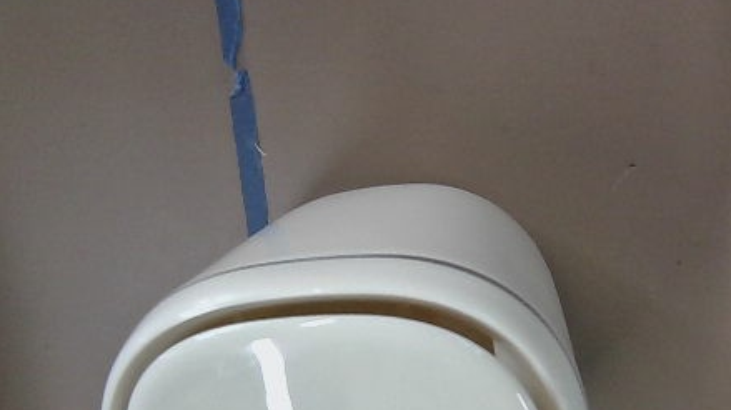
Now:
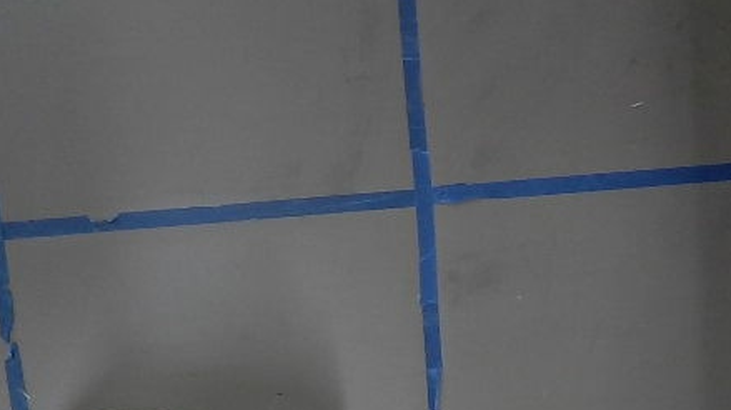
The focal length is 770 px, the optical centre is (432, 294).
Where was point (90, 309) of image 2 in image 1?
[356, 17]
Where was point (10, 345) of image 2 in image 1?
[238, 73]
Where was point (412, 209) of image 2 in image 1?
out of view
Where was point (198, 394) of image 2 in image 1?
[509, 159]
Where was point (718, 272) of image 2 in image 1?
out of view
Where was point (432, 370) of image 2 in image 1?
out of view
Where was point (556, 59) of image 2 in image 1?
out of view
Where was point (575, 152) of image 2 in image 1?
out of view
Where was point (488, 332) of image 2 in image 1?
out of view
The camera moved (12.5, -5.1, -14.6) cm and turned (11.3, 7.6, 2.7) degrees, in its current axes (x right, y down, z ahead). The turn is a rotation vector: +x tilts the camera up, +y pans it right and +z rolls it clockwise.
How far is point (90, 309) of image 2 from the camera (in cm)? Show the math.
Match in image 1: (356, 17)
Lens distortion: small
With the camera's turn undone = (356, 17) rotated by (-11.3, -7.6, -2.7) degrees = (248, 181)
Disparity in x = 248 − 90 = 158 px
Pixels from centre = 248 − 432 = -184 px
Depth = (focal length × move right − pixels from centre × move ahead) / disparity = (770 × 12.5 − (-184) × (-14.6)) / 158 = (9625 − 2686.4) / 158 = 6938.6 / 158 = 43.9 cm
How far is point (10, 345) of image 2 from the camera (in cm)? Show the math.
Match in image 1: (238, 73)
Lens distortion: small
With the camera's turn undone = (238, 73) rotated by (-11.3, -7.6, -2.7) degrees = (127, 236)
Disparity in x = 127 − 10 = 117 px
Pixels from centre = 127 − 432 = -305 px
Depth = (focal length × move right − pixels from centre × move ahead) / disparity = (770 × 12.5 − (-305) × (-14.6)) / 117 = (9625 − 4453) / 117 = 5172 / 117 = 44.2 cm
